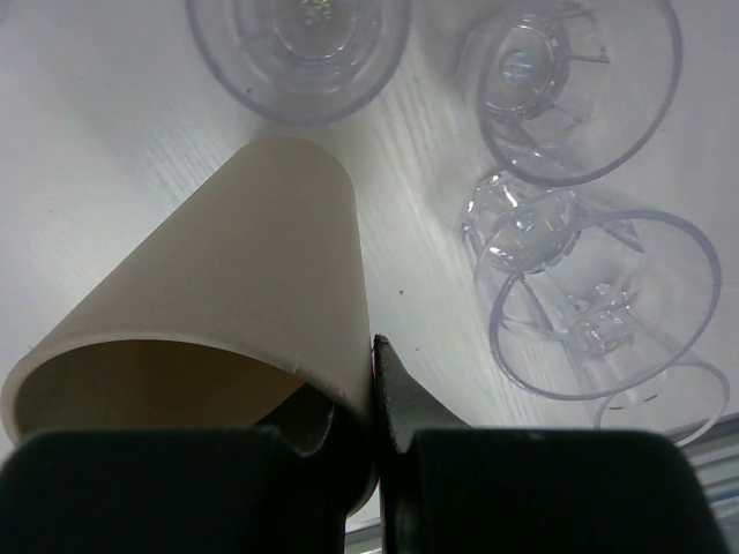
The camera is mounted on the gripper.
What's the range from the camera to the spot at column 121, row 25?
19 cm
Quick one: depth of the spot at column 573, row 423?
33 cm
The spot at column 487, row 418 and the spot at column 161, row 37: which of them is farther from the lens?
the spot at column 487, row 418
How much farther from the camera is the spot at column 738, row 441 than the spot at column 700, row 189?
11 cm
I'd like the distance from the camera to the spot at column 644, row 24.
19 cm
